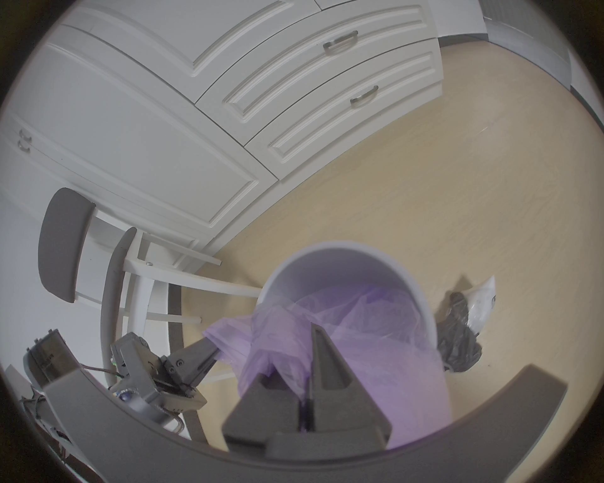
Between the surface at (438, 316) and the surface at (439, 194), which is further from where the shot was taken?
the surface at (439, 194)
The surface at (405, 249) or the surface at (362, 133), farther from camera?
the surface at (362, 133)
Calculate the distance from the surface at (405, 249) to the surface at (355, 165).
33.4 cm
